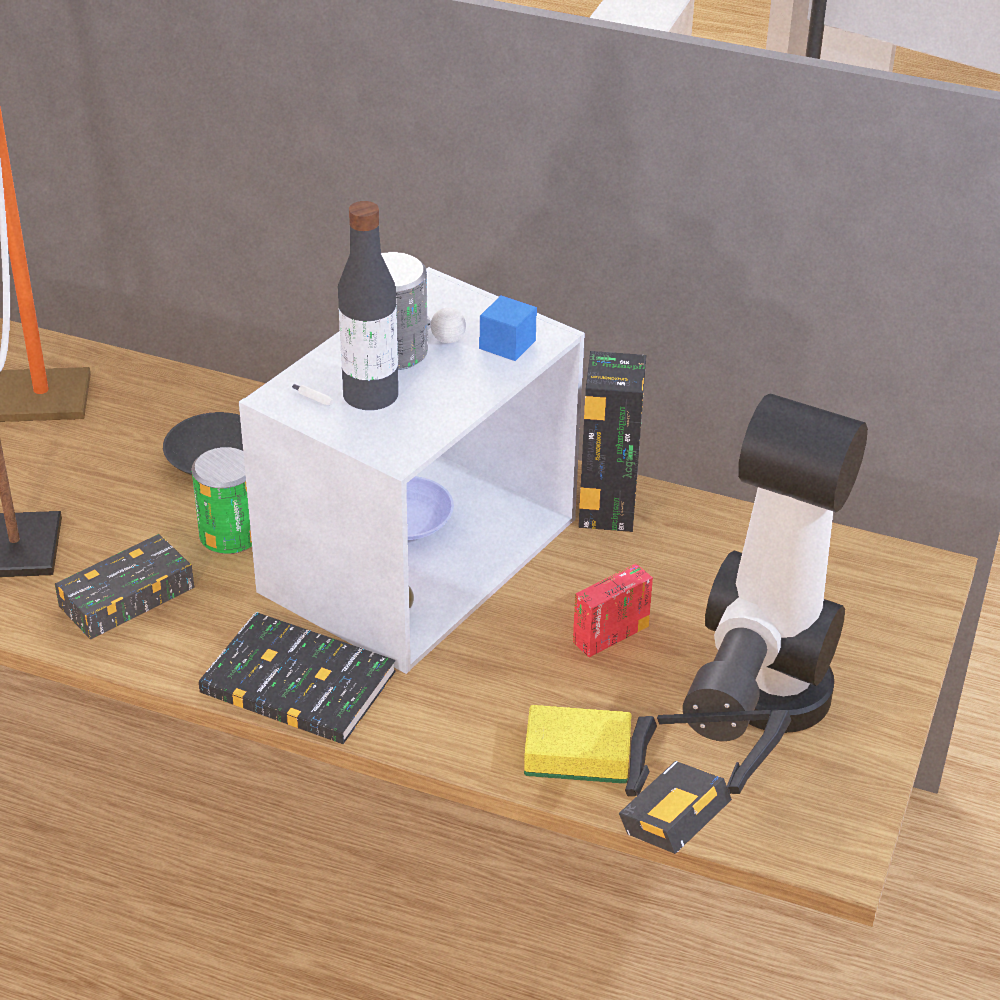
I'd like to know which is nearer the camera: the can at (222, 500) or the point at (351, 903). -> The closer one is the can at (222, 500).
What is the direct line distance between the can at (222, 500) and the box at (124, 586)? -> I get 15 centimeters.
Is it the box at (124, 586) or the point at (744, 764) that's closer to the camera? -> It's the point at (744, 764).
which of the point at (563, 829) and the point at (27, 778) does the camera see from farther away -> The farther one is the point at (27, 778).
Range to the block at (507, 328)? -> Its depth is about 211 centimeters.
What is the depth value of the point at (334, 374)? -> Estimated at 211 centimeters.
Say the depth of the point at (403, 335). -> Close to 208 centimeters.
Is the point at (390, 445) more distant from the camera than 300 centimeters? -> no
